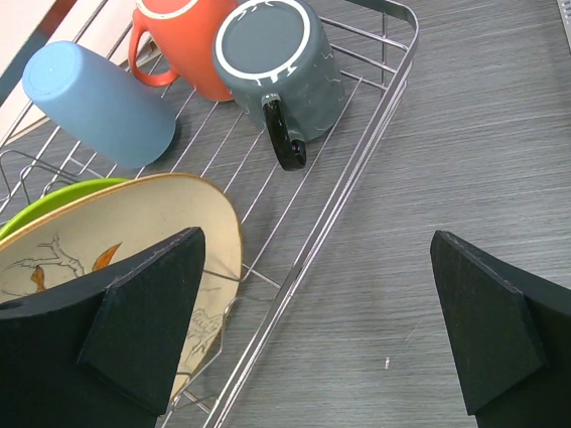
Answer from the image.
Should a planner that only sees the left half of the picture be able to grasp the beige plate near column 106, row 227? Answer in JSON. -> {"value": "yes"}
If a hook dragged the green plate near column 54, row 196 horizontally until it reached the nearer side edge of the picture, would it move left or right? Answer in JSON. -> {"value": "left"}
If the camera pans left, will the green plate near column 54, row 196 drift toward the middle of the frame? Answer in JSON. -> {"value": "yes"}
